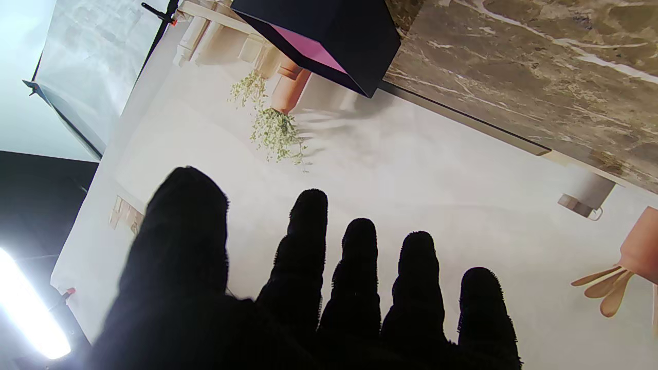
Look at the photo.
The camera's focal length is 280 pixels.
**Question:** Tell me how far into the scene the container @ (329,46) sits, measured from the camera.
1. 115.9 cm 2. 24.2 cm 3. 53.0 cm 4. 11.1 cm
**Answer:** 2

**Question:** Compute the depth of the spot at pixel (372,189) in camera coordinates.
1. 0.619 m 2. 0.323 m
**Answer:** 1

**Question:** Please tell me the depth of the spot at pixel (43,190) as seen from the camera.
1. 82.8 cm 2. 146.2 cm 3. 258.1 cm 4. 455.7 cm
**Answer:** 3

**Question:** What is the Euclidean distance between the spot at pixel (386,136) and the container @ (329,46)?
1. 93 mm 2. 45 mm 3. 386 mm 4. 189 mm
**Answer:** 3

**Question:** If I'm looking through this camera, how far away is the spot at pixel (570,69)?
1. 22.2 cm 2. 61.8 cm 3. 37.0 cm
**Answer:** 1

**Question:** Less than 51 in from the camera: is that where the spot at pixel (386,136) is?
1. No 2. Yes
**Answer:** 2

